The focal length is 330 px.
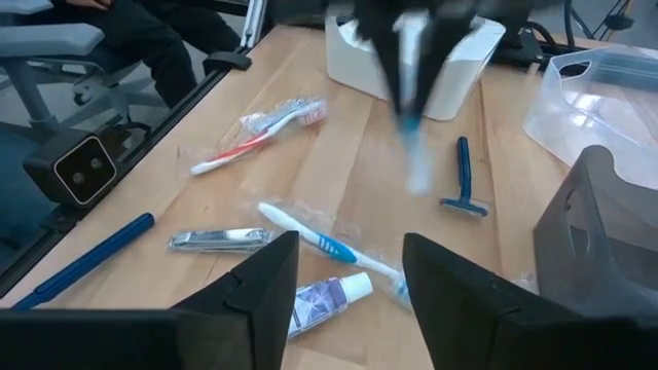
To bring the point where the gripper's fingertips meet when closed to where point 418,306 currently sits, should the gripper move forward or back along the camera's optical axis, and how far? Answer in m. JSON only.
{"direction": "back", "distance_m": 0.018}

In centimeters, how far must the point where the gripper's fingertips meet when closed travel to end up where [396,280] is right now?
14.7

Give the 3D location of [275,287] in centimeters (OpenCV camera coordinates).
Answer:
(-1.1, 2.2, 7.5)

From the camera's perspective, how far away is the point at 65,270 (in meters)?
0.221

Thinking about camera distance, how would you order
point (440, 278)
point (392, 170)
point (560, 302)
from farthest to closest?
1. point (392, 170)
2. point (560, 302)
3. point (440, 278)

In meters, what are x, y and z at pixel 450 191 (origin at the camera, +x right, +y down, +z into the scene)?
(0.118, 0.004, 0.316)

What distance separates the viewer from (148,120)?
13.51 inches

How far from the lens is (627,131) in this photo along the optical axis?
0.411 m

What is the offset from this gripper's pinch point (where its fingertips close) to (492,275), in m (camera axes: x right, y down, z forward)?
(0.027, 0.001, -0.035)

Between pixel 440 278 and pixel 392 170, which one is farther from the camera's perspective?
pixel 392 170

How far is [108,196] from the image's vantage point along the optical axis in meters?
0.283

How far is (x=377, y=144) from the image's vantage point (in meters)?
0.357

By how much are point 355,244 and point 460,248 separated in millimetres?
86

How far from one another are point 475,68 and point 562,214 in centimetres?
17.6

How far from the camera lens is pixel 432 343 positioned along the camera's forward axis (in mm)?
83

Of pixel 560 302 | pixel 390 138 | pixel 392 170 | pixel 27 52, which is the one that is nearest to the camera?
pixel 560 302

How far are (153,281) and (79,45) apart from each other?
21.74 inches

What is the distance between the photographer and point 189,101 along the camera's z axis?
1.278 feet

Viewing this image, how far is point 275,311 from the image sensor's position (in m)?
0.077

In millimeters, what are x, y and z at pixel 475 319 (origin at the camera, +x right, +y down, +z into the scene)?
(29, 25, 64)

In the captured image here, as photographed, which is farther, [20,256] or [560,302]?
[20,256]

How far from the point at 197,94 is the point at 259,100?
0.075 metres

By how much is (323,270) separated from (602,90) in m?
0.507

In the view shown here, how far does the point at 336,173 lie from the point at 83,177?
20.9cm

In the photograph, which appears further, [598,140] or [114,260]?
[598,140]

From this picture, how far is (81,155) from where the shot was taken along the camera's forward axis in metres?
0.253

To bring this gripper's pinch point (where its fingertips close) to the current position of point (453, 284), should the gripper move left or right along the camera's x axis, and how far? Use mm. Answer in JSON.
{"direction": "right", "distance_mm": 17}
